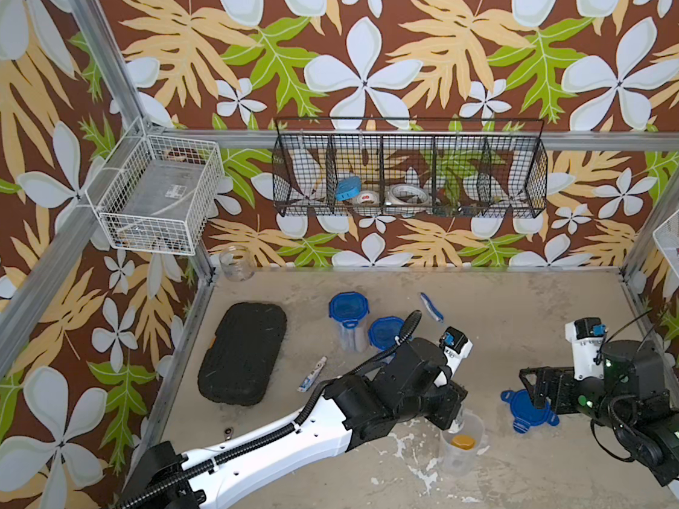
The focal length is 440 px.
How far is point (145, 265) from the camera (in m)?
0.99
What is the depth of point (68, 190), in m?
0.74
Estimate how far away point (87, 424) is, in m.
0.79
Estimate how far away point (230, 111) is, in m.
0.92
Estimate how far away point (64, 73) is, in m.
0.74
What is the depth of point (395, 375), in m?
0.58
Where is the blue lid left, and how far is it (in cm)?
(348, 308), 97.8 cm
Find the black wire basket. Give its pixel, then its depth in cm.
(343, 168), 99.5 cm
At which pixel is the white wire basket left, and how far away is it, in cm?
(153, 191), 87.7 cm
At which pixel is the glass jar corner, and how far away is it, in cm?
(238, 262), 123.7 cm
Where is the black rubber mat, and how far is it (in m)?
(242, 327), 1.033 m
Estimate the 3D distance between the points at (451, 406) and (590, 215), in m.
0.74
